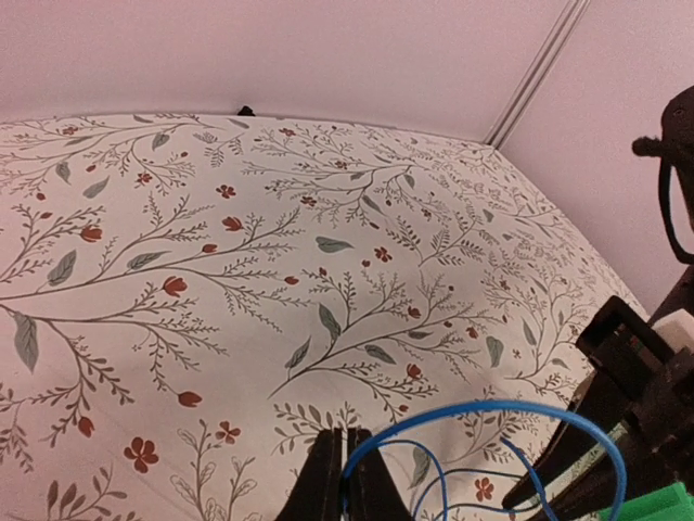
pixel <26, 190> vs pixel <400, 481> depth delta: 2.9 cm
camera range to pixel <120, 381>: 16.0 cm
pixel <210, 470> depth from viewpoint: 15.0 cm
farther target (pixel <248, 35>, pixel <395, 340>): Pixel <248, 35>
camera depth of pixel <152, 96>: 35.0 cm
pixel <152, 96> / pixel <26, 190> distance: 19.4 cm
